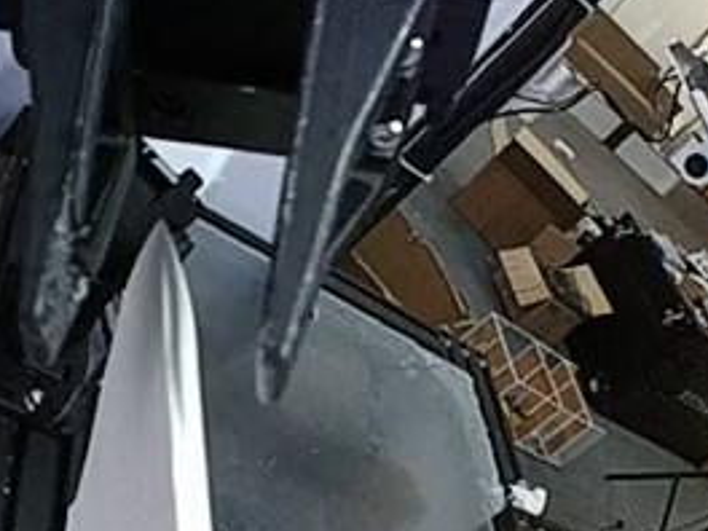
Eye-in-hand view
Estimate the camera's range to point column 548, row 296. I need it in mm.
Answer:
About 3381 millimetres from the camera.
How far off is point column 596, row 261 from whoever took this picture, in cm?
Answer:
I'd say 363.1 centimetres.
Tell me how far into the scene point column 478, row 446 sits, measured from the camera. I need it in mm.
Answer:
Roughly 898 millimetres from the viewpoint.
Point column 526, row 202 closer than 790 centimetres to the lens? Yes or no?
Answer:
Yes
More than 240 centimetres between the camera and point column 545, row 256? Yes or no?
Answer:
Yes
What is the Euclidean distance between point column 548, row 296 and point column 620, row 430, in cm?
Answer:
I'd say 63.5 centimetres.
